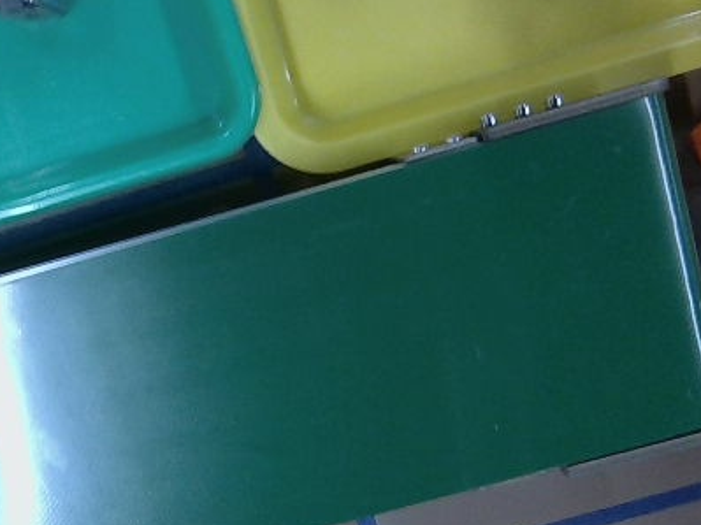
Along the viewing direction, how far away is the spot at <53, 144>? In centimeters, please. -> approx. 39.7 cm
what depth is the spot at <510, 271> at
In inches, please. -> approx. 14.0 in
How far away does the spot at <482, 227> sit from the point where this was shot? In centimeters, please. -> approx. 35.2 cm
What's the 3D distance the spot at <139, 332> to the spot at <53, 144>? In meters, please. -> approx. 0.115 m
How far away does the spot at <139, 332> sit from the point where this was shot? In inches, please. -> approx. 13.8 in
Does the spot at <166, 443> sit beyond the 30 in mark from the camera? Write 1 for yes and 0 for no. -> 0
